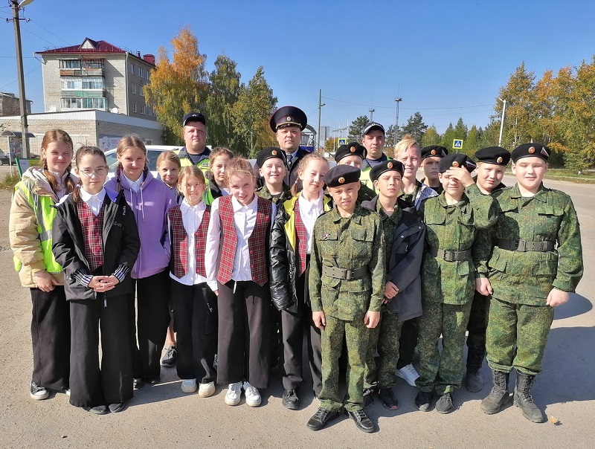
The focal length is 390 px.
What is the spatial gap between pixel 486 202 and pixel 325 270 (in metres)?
1.31

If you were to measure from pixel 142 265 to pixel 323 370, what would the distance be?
1.66m

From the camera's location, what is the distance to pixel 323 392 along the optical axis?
2910 millimetres

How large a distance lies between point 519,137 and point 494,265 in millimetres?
36779

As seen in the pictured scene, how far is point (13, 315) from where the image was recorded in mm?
4555

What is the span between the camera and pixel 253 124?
3188 centimetres

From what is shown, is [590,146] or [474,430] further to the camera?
[590,146]

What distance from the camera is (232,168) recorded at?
9.97 ft

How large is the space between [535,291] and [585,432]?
1048mm

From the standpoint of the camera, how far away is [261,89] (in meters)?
31.4

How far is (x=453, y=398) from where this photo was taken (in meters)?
3.24

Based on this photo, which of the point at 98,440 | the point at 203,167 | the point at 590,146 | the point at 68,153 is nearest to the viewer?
the point at 98,440

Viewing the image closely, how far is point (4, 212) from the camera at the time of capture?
10.5m

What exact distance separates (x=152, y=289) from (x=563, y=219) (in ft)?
10.8

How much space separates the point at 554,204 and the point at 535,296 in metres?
0.71

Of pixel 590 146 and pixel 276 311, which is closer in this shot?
pixel 276 311

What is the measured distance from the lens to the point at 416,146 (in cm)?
379

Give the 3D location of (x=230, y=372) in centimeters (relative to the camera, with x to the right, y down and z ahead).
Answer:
(-55, 120, 312)

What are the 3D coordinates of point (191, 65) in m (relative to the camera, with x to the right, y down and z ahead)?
(-9.18, -13.83, 33.41)

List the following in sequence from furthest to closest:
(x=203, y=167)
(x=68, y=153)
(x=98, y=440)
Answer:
(x=203, y=167)
(x=68, y=153)
(x=98, y=440)

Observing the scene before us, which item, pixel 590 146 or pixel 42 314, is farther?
pixel 590 146

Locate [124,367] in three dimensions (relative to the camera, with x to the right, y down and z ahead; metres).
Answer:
(-1.35, 1.12, 3.00)

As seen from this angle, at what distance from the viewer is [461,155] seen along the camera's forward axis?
9.87 feet
